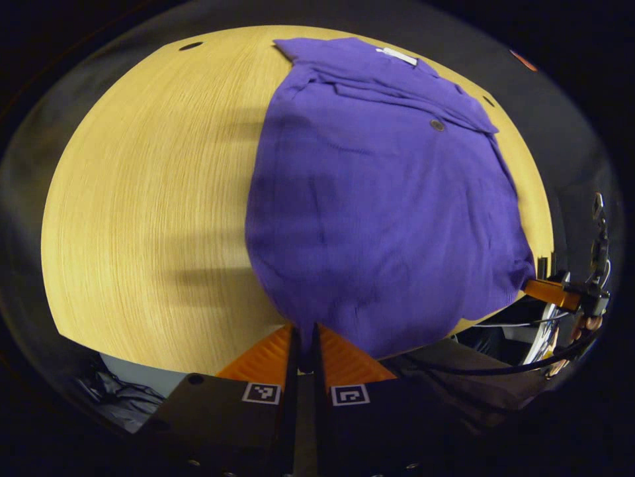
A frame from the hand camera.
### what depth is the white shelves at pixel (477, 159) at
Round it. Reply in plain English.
I don't see any white shelves in this image.

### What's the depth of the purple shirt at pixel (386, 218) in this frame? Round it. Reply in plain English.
In this image, the depth of the purple shirt at pixel (386, 218) is roughly 0.19 m.

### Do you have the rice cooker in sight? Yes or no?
no

